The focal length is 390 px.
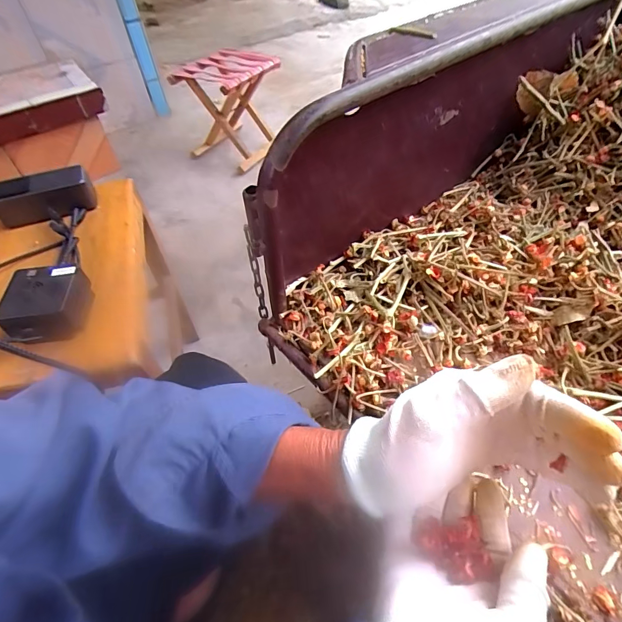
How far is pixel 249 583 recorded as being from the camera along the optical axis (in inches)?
24.66

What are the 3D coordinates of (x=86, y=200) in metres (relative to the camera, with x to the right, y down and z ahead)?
(-0.341, -0.168, 0.596)

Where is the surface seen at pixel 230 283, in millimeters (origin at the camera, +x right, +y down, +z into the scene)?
(-221, -76, 1080)

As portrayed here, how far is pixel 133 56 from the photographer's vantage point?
1458mm

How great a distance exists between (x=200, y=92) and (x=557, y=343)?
4.430 feet

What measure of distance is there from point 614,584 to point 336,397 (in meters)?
0.259

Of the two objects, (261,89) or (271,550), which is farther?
(261,89)

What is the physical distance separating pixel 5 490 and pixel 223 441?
0.127 meters

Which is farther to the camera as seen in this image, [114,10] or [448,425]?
[114,10]

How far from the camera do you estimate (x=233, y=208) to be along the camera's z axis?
4.234 ft

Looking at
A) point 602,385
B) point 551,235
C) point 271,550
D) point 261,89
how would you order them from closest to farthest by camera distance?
point 602,385
point 551,235
point 271,550
point 261,89

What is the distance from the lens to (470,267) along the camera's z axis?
0.449m

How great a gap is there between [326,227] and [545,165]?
0.333 metres

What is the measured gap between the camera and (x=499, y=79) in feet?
1.734

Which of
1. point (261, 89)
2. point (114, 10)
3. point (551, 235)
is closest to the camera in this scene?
point (551, 235)

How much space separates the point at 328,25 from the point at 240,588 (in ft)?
8.660

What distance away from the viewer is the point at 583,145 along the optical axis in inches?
20.82

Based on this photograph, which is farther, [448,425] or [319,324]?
[319,324]

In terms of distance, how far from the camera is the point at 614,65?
521 mm

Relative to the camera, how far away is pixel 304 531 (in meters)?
0.648

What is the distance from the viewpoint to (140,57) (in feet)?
4.844

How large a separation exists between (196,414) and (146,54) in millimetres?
1684

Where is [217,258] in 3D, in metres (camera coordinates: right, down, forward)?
(-0.268, -0.152, 1.129)
